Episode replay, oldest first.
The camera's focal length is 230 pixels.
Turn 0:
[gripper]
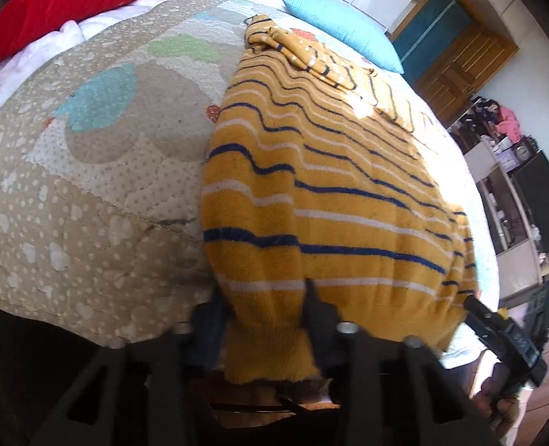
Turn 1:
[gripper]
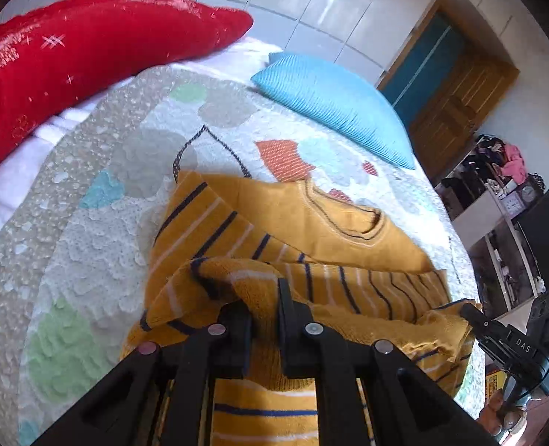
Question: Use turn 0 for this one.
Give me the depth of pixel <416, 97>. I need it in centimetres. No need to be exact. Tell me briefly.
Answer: It's about 56 cm away.

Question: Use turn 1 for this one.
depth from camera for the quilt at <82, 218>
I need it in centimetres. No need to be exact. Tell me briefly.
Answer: It's roughly 16 cm from the lens.

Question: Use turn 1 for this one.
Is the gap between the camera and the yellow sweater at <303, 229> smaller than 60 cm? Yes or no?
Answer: yes

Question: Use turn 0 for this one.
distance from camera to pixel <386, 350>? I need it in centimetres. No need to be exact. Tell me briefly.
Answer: It's 7 cm away.

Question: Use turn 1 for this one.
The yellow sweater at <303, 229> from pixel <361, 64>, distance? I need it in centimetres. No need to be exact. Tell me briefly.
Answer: Roughly 198 cm in a straight line.

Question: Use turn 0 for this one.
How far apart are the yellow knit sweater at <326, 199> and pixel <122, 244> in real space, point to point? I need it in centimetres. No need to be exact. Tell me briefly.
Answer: Just about 12 cm.

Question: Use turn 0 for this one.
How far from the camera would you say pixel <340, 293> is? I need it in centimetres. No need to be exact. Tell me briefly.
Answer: I'd estimate 12 cm.

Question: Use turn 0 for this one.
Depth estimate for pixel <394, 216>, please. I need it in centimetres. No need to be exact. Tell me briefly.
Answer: The depth is 15 cm.

